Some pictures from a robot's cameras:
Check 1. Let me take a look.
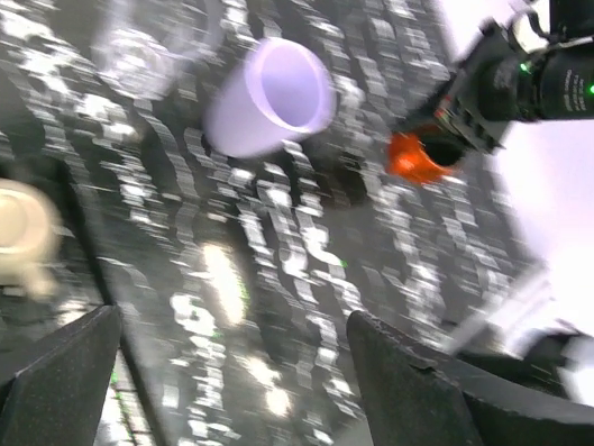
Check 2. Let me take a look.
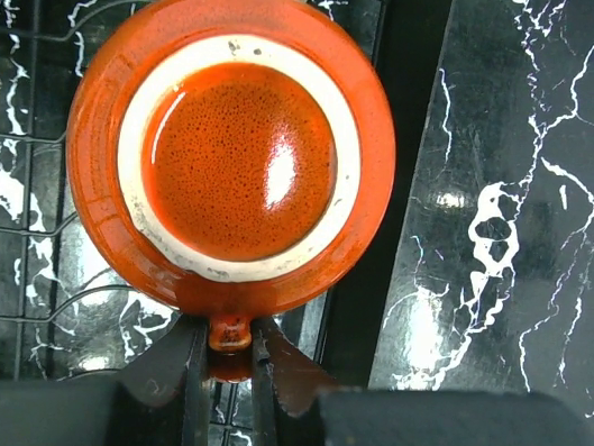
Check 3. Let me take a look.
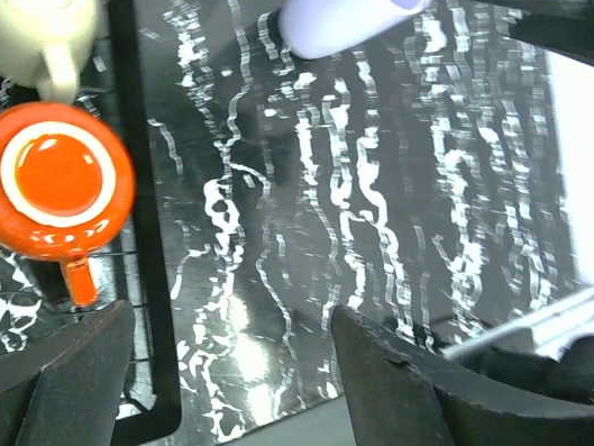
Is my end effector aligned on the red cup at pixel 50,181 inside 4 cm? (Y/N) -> N.
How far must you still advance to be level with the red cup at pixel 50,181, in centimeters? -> Estimated 7.9 cm.
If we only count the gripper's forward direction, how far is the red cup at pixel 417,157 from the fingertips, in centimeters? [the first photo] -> Roughly 28.8 cm ahead of the tips.
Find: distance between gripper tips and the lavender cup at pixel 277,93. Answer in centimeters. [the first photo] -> About 30.9 cm.
